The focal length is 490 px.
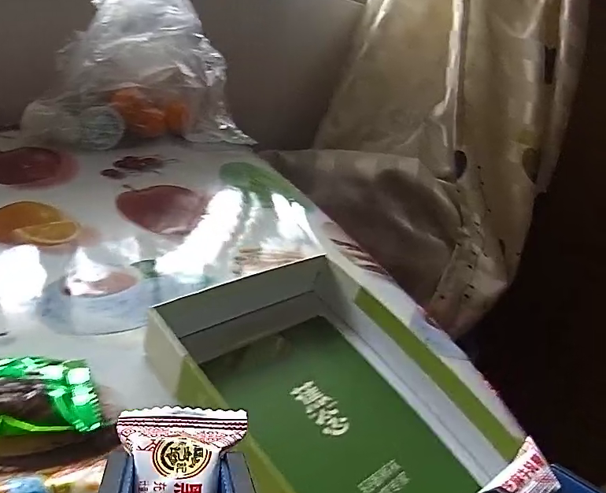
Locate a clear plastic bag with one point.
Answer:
(135, 69)

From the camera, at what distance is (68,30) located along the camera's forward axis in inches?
19.17

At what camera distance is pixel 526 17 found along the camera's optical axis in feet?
1.95

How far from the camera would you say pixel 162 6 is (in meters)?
0.41

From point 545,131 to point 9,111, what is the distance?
2.329 feet

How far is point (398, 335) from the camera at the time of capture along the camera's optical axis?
12.43 inches

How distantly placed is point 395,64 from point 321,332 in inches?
21.77

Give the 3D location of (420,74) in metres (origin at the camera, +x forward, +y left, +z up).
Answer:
(0.736, -0.200, 0.278)

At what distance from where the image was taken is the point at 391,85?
2.443 ft

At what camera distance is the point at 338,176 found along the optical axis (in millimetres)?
697

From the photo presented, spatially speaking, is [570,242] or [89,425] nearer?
[89,425]

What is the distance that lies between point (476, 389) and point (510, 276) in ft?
1.34

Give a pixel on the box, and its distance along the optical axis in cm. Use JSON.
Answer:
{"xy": [167, 337], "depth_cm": 23.7}

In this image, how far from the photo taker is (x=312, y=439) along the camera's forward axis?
0.26m

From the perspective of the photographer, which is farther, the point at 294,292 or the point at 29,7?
the point at 29,7

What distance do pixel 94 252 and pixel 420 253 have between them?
1.585 ft

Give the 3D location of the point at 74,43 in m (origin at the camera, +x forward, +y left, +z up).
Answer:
(0.422, 0.211, 0.216)

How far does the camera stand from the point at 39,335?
0.25 metres

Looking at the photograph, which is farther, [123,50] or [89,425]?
[123,50]
